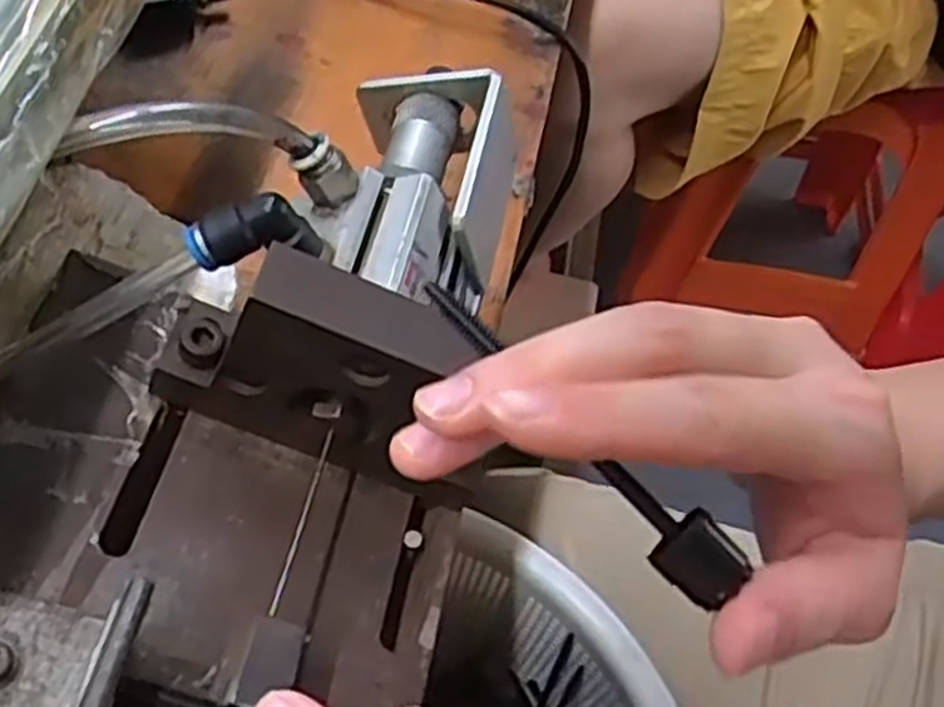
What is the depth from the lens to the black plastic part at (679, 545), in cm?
19.2
